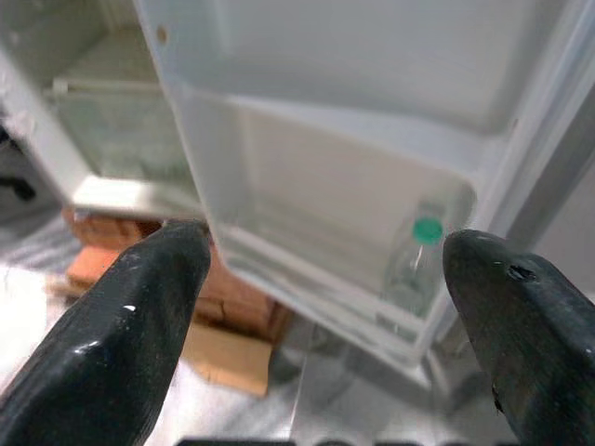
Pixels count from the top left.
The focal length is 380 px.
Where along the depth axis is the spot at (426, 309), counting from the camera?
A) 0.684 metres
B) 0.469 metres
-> B
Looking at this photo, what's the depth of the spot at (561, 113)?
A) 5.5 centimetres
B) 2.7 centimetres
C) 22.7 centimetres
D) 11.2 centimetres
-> C
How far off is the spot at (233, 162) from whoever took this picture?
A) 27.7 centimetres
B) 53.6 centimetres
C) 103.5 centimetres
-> B
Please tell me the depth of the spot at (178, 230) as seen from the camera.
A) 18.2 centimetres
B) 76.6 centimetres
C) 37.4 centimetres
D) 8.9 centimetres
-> D
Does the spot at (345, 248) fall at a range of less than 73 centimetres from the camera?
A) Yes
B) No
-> A
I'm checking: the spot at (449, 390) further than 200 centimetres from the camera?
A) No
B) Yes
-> A
